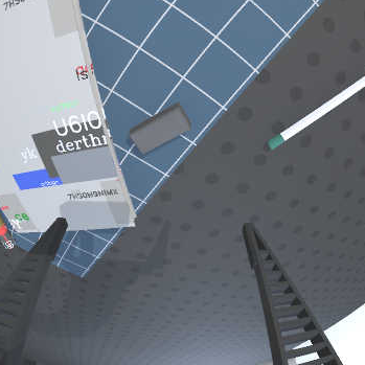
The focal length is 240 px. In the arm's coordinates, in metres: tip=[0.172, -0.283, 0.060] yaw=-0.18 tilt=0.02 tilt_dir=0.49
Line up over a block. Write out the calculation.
Block: pixel (160, 127)
Going straight down, the gripper lands at: (160, 139)
Error right in the image: about 0.000 m
Error up in the image: about 0.010 m
Image right, in the arm's axes = (cos(yaw), sin(yaw)) = (cos(-0.18), sin(-0.18)) = (0.984, -0.179)
Image up, in the arm's axes = (-sin(yaw), cos(yaw)) = (0.179, 0.984)
Move = error right * image right + error up * image up = 0.000 * (0.984, -0.179) + 0.010 * (0.179, 0.984) = (0.002, 0.010) m
Target = tip + move = (0.172, -0.283) + (0.002, 0.010) = (0.174, -0.273) m
Length of the move = sqrt(0.002^2 + 0.010^2) = 0.010 m
Already lined up (within 0.02 m)? 0.010 < 0.02, so yes
